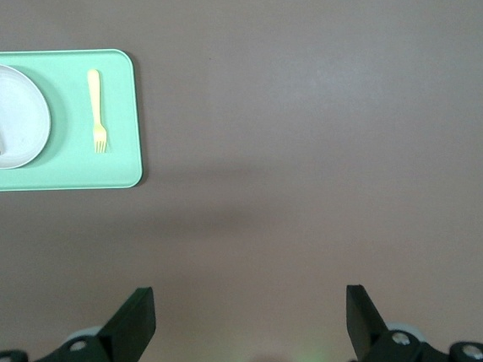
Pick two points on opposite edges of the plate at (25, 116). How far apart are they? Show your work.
True size ≈ 17.2 cm
Edges: (25, 75), (25, 164)
Apparent size = 164 − 75 = 89 px
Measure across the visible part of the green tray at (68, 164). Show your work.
True size ≈ 26.8 cm
Edges: (67, 51), (71, 188)
Apparent size = √((71 − 67)² + (188 − 51)²) = 137 px
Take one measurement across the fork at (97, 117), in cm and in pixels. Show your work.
True size ≈ 16.1 cm
Edges: (93, 69), (101, 153)
Apparent size = √((101 − 93)² + (153 − 69)²) = 84 px
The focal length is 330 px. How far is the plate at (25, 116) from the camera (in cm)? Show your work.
Depth = focal length × true size ÷ apparent size = 330 × 17.2 ÷ 89 = 63.8 cm
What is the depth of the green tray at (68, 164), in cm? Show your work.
Depth = focal length × true size ÷ apparent size = 330 × 26.8 ÷ 137 = 64.6 cm
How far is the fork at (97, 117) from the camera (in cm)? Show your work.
Depth = focal length × true size ÷ apparent size = 330 × 16.1 ÷ 84 = 63.3 cm
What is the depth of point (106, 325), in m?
0.116
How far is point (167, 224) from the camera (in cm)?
67.3
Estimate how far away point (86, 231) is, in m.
0.678
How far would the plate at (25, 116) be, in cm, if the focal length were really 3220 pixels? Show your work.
Depth = focal length × true size ÷ apparent size = 3220 × 17.2 ÷ 89 = 622.3 cm
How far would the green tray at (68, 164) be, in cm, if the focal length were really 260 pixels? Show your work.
Depth = focal length × true size ÷ apparent size = 260 × 26.8 ÷ 137 = 50.9 cm
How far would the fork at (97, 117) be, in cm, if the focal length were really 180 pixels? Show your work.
Depth = focal length × true size ÷ apparent size = 180 × 16.1 ÷ 84 = 34.5 cm
